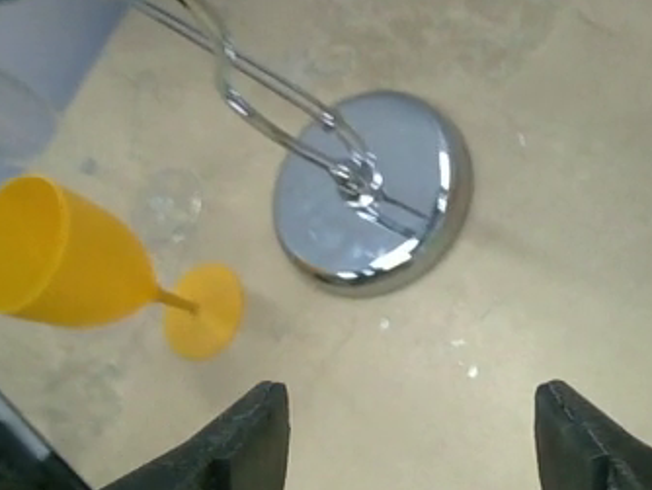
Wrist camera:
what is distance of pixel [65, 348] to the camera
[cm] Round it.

65 cm

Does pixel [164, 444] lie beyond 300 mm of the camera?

Yes

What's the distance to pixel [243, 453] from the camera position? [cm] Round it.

11 cm

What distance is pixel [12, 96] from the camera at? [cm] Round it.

53 cm

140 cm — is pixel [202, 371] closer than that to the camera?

Yes

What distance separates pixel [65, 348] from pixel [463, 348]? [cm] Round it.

35 cm

